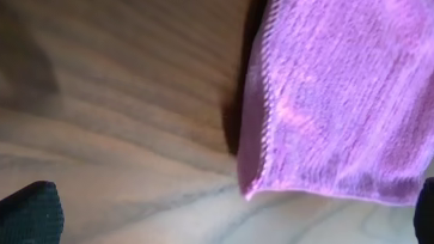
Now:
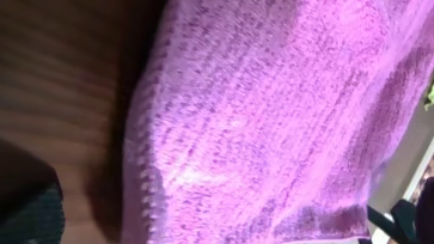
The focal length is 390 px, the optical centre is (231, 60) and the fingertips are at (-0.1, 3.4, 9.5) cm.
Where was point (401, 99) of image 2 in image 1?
out of view
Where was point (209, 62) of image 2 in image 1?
[294, 29]
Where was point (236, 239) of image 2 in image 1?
[309, 178]
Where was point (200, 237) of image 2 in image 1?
[285, 162]
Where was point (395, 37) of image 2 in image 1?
out of view
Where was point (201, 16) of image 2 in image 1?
out of view
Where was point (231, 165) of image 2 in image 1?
[307, 109]
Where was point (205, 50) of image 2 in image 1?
[291, 20]
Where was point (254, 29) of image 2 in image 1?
[322, 8]
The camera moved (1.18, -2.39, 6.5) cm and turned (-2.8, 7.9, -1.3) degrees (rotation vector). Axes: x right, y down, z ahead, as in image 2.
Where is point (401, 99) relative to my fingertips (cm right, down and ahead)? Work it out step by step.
Match in image 1: out of view, so can't triangulate
Estimated depth ≈ 30.4 cm
Right of the camera = (x − centre x) × depth ÷ focal length = (401 − 231) × 30.4 ÷ 390 = 13.3 cm
Down from the camera = (y − centre y) × depth ÷ focal length = (99 − 60) × 30.4 ÷ 390 = 3.0 cm
From the fingertips = (right, down, depth) − fingertips = (13.3, 3.0, 30.4) − (-0.1, 3.4, 9.5) = (13.4, -0.4, 20.9) cm
If I closed now, would that point be between the fingertips? no
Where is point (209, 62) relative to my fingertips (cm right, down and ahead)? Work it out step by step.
Match in image 1: (294, 29)
Lens distortion: small
Without the rotation = (294, 29) rotated by (2.8, -7.9, 1.3) degrees = (241, 11)
Disparity in y = 11 − 62 = -51 px
Pixels from centre = 11 − 60 = -49 px
Depth = (focal length × move down − pixels from centre × move ahead) ÷ disparity = (390 × (-2.39) − (-49) × 6.5) ÷ (-51) = (-932.1 − (-318.5)) ÷ (-51) = -613.6 ÷ (-51) = 12.0 cm
Right of the camera = (x − centre x) × depth ÷ focal length = (209 − 231) × 12.0 ÷ 390 = -0.7 cm
Down from the camera = (y − centre y) × depth ÷ focal length = (62 − 60) × 12.0 ÷ 390 = 0.1 cm
From the fingertips = (right, down, depth) − fingertips = (-0.7, 0.1, 12.0) − (-0.1, 3.4, 9.5) = (-0.6, -3.3, 2.5) cm
If I closed now, would that point be between the fingertips? no
